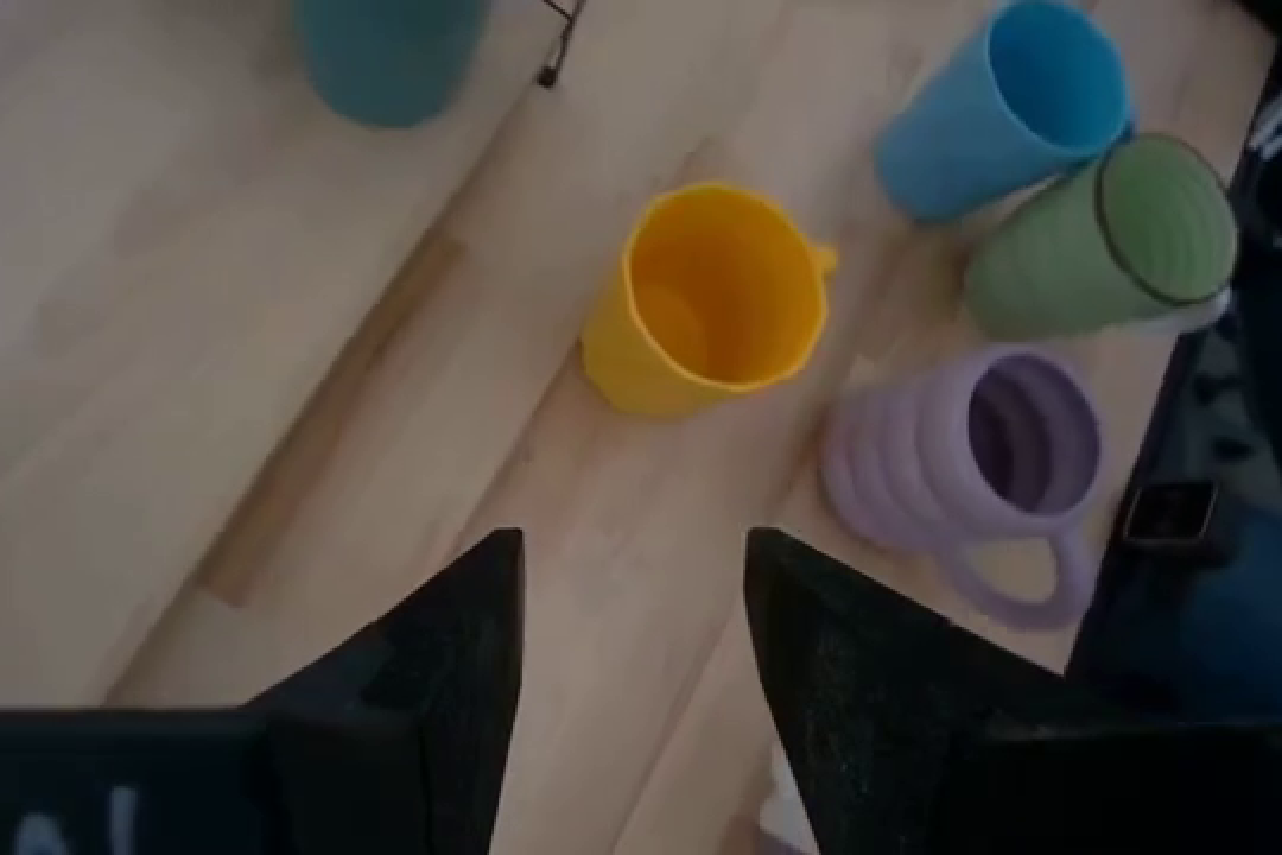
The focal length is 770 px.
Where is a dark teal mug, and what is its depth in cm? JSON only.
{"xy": [388, 48], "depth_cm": 28.5}
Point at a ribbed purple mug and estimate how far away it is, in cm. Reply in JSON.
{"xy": [962, 450], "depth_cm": 31.6}
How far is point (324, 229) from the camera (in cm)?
32.2
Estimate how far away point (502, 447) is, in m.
0.37
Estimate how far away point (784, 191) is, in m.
0.44
